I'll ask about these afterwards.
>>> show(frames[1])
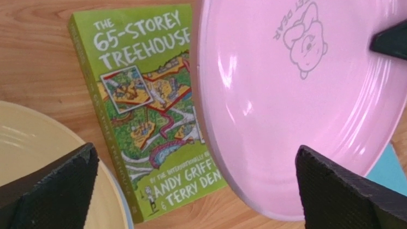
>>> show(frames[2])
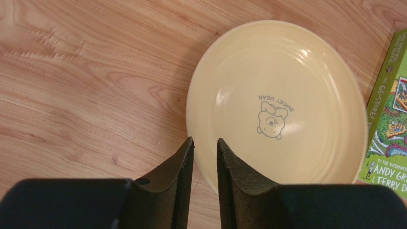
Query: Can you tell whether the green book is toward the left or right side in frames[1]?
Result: left
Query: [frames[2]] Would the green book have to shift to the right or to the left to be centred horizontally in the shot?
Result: left
